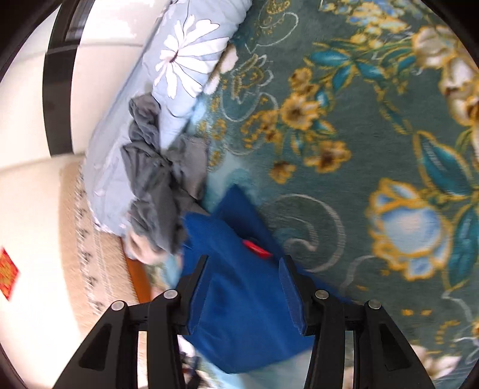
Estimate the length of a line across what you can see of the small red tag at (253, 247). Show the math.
Actual size ≈ 3.4 cm
Edge pixels: (242, 241), (269, 257)
Size in pixels = √((269 − 242)² + (257 − 241)²) = 31 px
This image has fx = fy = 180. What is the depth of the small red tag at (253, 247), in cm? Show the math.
Depth = focal length × actual size / size in pixels = 180 × 3.4 / 31 = 19.7 cm
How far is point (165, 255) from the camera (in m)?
0.380
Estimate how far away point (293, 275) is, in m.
0.090
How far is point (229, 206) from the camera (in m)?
0.225
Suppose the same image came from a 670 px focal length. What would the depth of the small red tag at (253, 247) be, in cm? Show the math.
Depth = focal length × actual size / size in pixels = 670 × 3.4 / 31 = 73.5 cm
